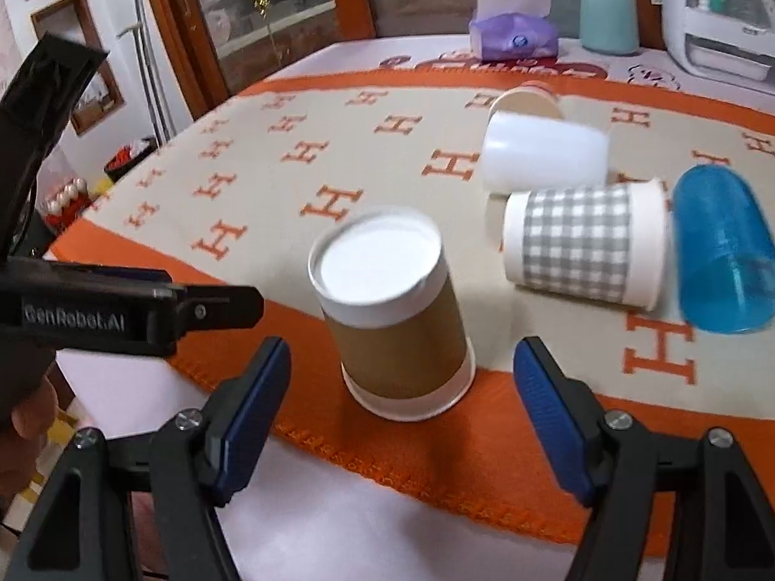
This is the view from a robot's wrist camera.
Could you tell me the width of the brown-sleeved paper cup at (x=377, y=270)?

5.0 cm.

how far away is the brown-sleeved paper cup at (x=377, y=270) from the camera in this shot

14.1 cm.

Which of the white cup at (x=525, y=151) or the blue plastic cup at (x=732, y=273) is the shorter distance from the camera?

The blue plastic cup.

